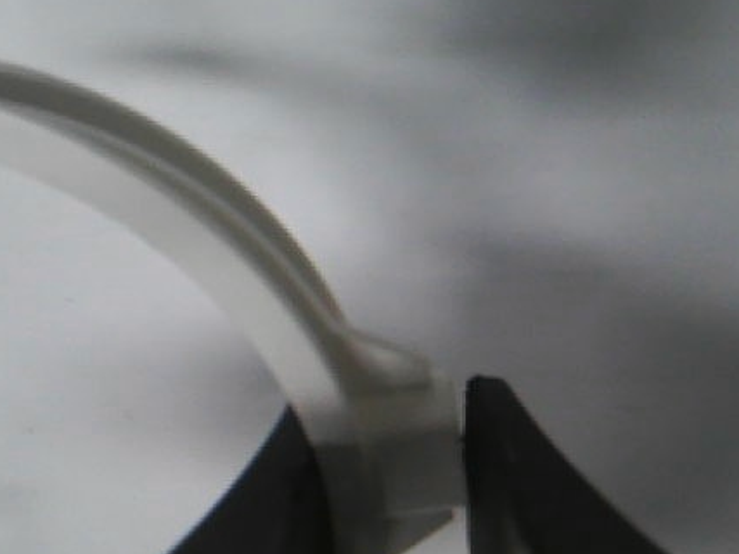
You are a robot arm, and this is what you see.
Work out whether the point at (407, 425) or the point at (719, 45) is the more distant one. Answer: the point at (719, 45)
Is the point at (566, 87) farther from the camera than the point at (180, 468), or is it the other way around? Answer: the point at (180, 468)
Estimate the true distance between the point at (407, 425) and the point at (712, 452). Use centimeters. Answer: 9.5 centimetres
For this image, determine the depth of the point at (712, 452). Use centimeters. Answer: 17.6 centimetres
Distance of the point at (144, 357) from the lens in centimeters? Answer: 18.7 centimetres
Looking at this photo, what's the depth of the point at (646, 494) in centimeters? Answer: 18.0 centimetres
How distant is the point at (646, 494) from the point at (719, 45) in centimeters? Answer: 9.1 centimetres
